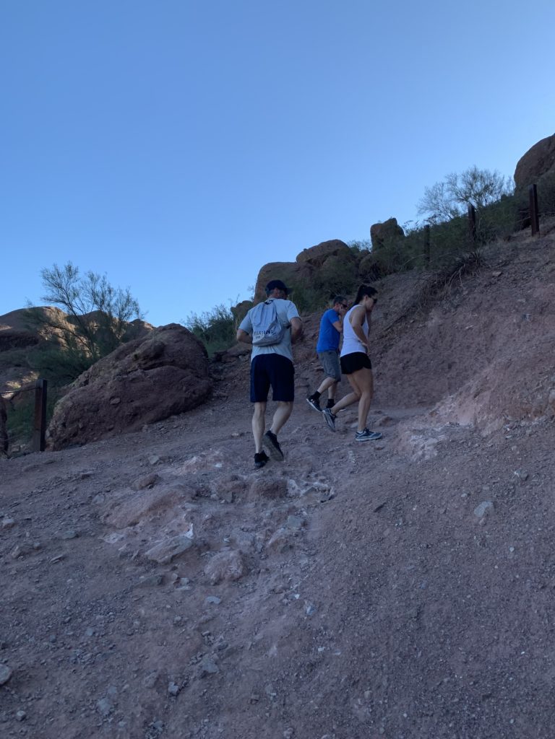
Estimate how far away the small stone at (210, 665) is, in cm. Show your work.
Endpoints: (207, 654), (207, 675)
Real size ≈ 9.9 cm
Size in the image = 675 - 654 = 21 px
Focal length ≈ 640 px
Depth = focal length · real size / size in the image = 640 · 9.9 / 21 = 301.7 cm
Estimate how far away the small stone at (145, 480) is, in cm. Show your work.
Endpoints: (132, 486), (160, 477)
Real size ≈ 24.7 cm
Size in the image = √((160 - 132)² + (486 - 477)²) = 29 px
Depth = focal length · real size / size in the image = 640 · 24.7 / 29 = 545.1 cm
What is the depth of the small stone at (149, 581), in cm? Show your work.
Endpoints: (138, 582), (163, 580)
Real size ≈ 14.2 cm
Size in the image = √((163 - 138)² + (582 - 580)²) = 25 px
Depth = focal length · real size / size in the image = 640 · 14.2 / 25 = 363.5 cm
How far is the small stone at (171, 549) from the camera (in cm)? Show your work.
Endpoints: (150, 561), (188, 537)
Real size ≈ 28.7 cm
Size in the image = √((188 - 150)² + (561 - 537)²) = 45 px
Depth = focal length · real size / size in the image = 640 · 28.7 / 45 = 408.2 cm
